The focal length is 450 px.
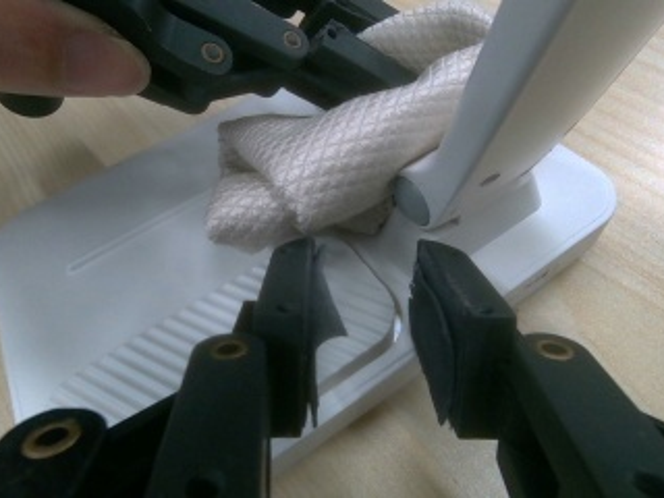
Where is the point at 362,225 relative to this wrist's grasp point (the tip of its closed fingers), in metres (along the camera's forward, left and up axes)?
(0.008, -0.001, 0.013)

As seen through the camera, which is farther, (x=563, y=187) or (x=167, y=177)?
(x=167, y=177)

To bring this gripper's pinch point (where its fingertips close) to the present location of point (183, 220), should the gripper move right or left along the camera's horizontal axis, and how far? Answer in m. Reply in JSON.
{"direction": "left", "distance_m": 0.054}

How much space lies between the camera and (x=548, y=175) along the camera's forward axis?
5.28 inches

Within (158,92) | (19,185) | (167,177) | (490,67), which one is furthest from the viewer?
(19,185)

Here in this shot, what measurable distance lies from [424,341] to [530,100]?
45mm

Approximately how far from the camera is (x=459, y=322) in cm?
7.0

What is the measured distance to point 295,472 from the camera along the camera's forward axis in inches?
4.44

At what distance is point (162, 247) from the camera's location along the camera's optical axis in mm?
137

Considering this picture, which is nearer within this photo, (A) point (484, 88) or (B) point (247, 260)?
(A) point (484, 88)

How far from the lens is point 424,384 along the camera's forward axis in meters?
0.12

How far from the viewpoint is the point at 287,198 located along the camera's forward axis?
4.07 inches

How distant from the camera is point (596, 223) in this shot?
0.13 metres

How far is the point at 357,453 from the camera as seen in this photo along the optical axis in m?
0.11

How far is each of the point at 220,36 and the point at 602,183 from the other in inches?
4.40

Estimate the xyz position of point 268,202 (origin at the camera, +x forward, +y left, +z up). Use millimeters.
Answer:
(105, 15, 11)

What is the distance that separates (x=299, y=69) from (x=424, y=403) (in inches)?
3.67

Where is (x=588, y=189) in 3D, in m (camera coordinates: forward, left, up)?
(0.130, -0.074, 0.017)

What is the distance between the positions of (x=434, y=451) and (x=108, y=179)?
0.447 feet

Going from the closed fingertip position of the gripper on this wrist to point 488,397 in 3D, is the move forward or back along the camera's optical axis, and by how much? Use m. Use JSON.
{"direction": "back", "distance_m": 0.042}

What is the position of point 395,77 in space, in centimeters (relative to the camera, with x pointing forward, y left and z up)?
(12.3, -1.7, 4.7)

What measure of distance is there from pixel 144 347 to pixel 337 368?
0.05 metres

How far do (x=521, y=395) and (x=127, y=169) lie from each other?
14.7cm

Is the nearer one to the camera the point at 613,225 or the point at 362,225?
the point at 362,225

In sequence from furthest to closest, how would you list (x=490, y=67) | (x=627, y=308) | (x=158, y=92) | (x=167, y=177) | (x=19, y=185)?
1. (x=19, y=185)
2. (x=167, y=177)
3. (x=627, y=308)
4. (x=158, y=92)
5. (x=490, y=67)

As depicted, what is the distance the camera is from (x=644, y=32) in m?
0.07

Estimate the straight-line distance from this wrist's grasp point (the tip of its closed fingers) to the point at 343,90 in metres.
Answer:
0.05
